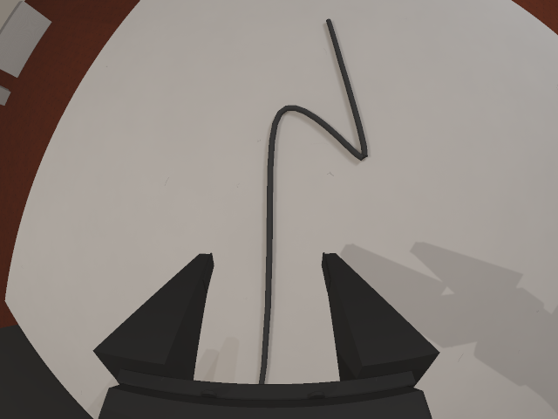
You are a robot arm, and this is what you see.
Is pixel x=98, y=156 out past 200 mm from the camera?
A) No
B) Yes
B) Yes
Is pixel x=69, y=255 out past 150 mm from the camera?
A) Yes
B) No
A) Yes
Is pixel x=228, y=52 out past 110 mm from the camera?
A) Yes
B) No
A) Yes
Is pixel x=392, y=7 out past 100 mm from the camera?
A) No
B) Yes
B) Yes
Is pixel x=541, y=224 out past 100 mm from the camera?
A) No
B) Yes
B) Yes
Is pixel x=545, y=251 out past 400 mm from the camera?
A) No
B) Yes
A) No
